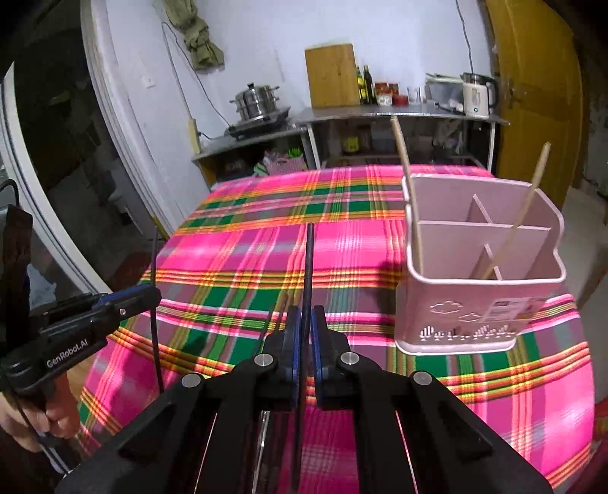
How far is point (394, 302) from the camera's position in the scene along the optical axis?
9.90 inches

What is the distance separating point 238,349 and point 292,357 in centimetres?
19.8

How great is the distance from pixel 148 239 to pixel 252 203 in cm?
202.8

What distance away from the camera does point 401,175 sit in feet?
1.53

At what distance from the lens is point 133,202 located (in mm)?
1585

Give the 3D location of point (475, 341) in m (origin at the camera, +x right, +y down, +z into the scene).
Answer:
(0.168, 0.083, 0.170)

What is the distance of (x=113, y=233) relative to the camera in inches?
98.45

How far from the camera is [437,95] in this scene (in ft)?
3.18

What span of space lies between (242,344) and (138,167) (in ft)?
4.08

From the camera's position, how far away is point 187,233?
48.3 centimetres

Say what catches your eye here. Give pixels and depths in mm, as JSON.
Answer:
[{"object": "pink divided utensil holder", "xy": [481, 289], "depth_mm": 124}]

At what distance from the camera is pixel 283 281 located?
1.033 ft

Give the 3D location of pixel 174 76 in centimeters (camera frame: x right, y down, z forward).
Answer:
(-78.3, -109.4, 95.1)

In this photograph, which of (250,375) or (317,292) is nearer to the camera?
(250,375)

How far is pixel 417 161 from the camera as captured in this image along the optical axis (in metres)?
1.19

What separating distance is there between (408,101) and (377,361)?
1.50 meters

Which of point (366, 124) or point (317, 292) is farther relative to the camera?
point (366, 124)

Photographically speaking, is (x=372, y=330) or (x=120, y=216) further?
(x=120, y=216)
